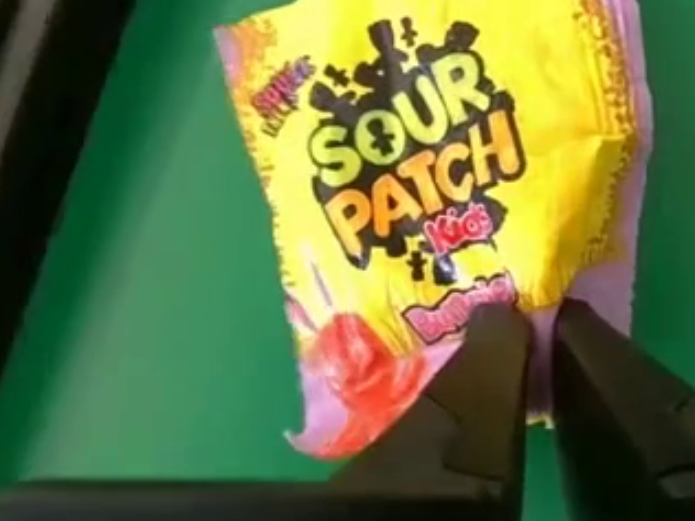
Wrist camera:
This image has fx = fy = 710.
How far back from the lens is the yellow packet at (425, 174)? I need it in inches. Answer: Roughly 4.3 inches
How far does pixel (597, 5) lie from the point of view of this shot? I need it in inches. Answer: Roughly 3.9 inches
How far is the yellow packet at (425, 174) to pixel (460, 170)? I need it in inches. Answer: Roughly 0.2 inches
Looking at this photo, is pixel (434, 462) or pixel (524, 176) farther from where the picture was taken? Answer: Pixel (524, 176)
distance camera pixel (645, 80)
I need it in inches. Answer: Roughly 3.9 inches
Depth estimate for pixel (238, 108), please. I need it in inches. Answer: Roughly 5.0 inches
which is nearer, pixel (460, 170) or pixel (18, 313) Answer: Pixel (460, 170)
